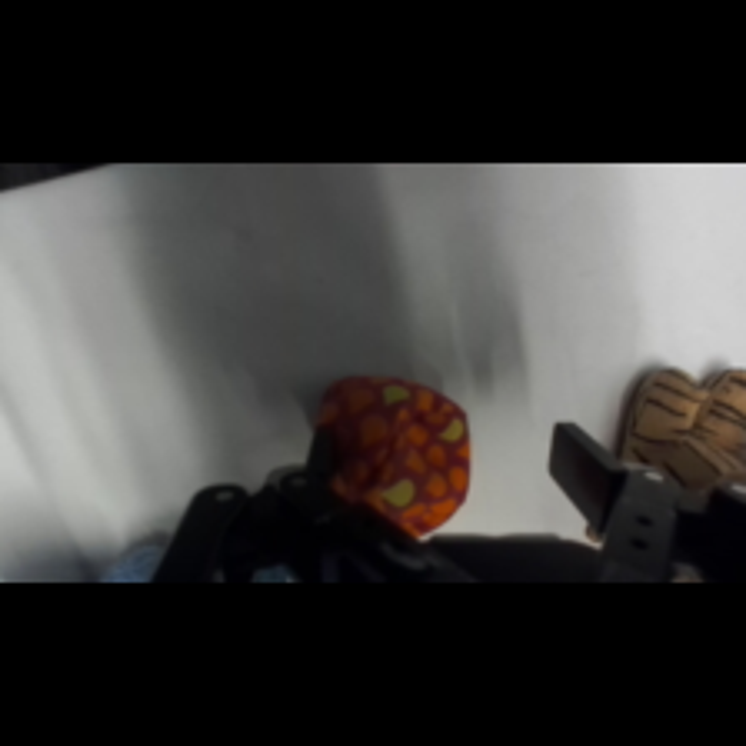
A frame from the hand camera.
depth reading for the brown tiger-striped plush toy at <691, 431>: 21.4 centimeters
